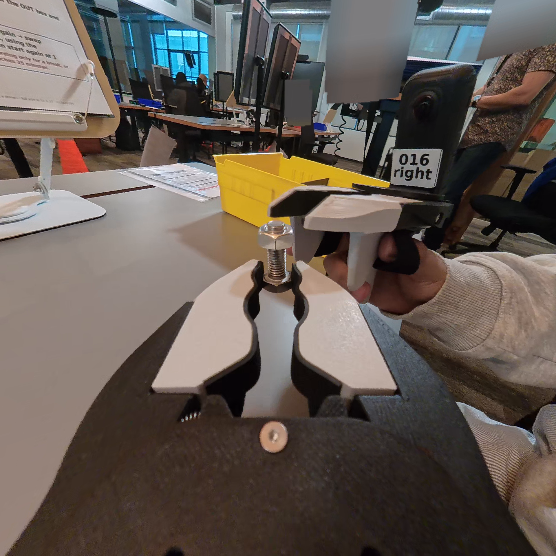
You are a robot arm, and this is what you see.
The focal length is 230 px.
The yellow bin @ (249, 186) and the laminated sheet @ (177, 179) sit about 33.7 cm from each other.
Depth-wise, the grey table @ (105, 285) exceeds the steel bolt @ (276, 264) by 14.3 cm.
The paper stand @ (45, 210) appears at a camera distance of 37.8 cm.
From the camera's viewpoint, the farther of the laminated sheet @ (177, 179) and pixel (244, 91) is pixel (244, 91).
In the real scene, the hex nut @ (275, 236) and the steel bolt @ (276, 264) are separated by 1.7 cm, point to point.
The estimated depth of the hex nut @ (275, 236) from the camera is 10.8 cm.
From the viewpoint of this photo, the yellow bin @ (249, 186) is 40.3 cm away.
